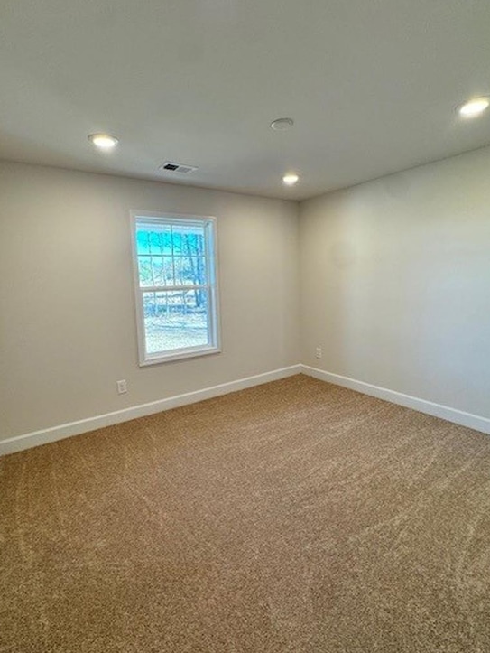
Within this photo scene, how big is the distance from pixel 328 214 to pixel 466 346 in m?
2.14

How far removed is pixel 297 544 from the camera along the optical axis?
176cm

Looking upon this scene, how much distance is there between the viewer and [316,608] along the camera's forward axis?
1.43 m

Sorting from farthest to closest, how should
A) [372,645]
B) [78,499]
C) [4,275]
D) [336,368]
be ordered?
[336,368] > [4,275] > [78,499] > [372,645]

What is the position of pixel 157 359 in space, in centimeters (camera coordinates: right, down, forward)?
(-94, 34, 339)

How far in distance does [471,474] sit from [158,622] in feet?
7.14

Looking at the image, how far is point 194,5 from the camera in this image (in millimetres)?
1107

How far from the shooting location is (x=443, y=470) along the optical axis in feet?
7.76

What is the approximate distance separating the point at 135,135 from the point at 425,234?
8.92ft

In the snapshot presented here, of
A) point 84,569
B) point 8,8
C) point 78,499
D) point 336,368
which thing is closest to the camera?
point 8,8

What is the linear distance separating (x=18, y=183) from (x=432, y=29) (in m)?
2.95

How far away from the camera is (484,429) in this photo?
9.44ft

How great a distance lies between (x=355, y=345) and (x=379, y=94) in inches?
106

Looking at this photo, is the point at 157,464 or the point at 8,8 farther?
the point at 157,464

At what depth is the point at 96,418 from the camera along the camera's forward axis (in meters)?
3.08

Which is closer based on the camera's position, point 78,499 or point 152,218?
point 78,499

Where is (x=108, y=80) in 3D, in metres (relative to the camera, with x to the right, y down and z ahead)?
(-0.69, -1.25, 1.52)

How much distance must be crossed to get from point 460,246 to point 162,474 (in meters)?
3.15

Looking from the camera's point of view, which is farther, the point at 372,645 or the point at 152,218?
the point at 152,218

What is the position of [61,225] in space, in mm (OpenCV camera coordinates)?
(-1643, -913, 2750)

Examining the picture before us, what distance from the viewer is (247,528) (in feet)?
6.14

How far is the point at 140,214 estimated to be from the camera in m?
3.12

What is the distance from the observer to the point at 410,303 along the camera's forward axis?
3284mm
